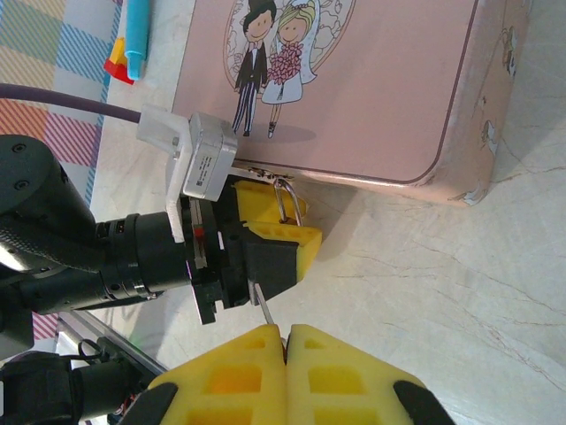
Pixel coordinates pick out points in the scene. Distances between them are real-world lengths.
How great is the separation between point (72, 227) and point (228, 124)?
0.349ft

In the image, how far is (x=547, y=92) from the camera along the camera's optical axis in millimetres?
196

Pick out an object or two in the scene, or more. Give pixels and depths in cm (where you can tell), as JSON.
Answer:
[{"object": "white-grey bracket", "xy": [190, 150], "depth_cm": 18.9}, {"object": "key", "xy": [261, 304]}, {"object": "purple cable", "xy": [71, 98]}]

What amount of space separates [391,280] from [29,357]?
40.7 centimetres

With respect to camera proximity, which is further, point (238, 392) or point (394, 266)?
point (394, 266)

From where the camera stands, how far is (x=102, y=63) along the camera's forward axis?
71.2 cm

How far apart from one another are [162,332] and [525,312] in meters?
0.383

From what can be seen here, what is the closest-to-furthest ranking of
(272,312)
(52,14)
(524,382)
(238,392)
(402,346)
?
(238,392) → (524,382) → (402,346) → (272,312) → (52,14)

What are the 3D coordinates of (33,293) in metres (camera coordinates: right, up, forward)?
(-0.158, -0.051, 0.221)

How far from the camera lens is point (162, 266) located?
0.231 meters

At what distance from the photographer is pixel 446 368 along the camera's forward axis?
8.43 inches

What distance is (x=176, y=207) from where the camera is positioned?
0.208 metres

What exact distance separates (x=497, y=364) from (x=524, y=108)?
0.491 ft

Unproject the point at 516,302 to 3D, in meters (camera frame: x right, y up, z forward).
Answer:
(0.134, -0.050, 0.194)

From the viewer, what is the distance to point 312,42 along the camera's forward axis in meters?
0.204

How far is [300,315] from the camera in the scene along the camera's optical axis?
0.965 feet

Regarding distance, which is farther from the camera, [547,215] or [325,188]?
[325,188]

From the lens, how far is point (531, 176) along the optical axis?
7.74 inches
